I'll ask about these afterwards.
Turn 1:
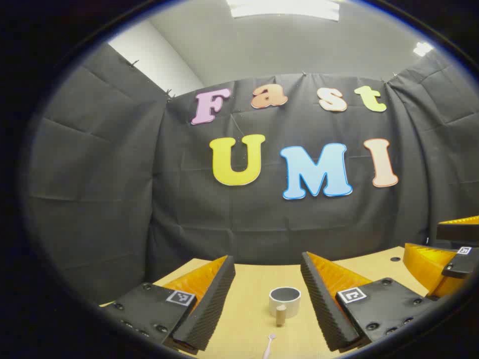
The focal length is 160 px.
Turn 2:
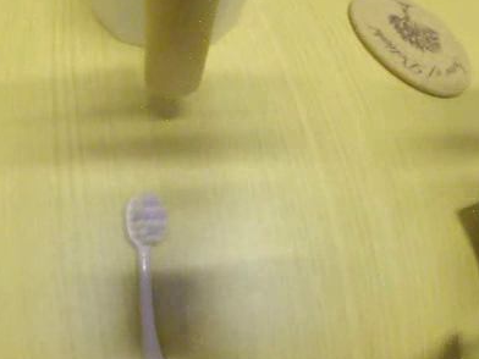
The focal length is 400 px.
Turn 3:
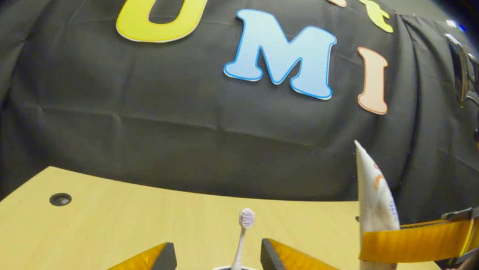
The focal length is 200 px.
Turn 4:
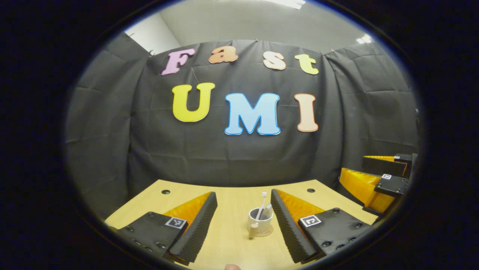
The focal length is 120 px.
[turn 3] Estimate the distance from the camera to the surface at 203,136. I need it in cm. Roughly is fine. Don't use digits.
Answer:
Fifty-nine centimetres
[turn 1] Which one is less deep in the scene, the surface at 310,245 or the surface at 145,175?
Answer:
The surface at 310,245
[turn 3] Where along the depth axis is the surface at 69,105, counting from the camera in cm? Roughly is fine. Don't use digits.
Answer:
Forty-four centimetres
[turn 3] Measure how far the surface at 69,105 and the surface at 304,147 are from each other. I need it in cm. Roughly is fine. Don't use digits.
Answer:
Eighty-three centimetres
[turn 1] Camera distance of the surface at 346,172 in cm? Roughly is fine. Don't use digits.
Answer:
Sixty-six centimetres
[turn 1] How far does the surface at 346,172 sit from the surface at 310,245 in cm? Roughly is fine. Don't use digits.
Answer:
Forty-five centimetres
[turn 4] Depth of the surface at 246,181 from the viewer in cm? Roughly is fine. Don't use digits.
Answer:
Sixty-one centimetres
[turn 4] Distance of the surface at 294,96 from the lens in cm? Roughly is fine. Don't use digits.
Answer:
Fifty-seven centimetres
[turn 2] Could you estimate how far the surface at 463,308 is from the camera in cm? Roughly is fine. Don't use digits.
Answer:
Sixteen centimetres
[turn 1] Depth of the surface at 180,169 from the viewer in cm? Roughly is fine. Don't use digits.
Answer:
Ninety-two centimetres
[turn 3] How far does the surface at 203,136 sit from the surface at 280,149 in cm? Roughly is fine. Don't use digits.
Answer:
Twenty-seven centimetres
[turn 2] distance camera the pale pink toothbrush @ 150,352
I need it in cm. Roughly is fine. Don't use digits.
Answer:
Twelve centimetres
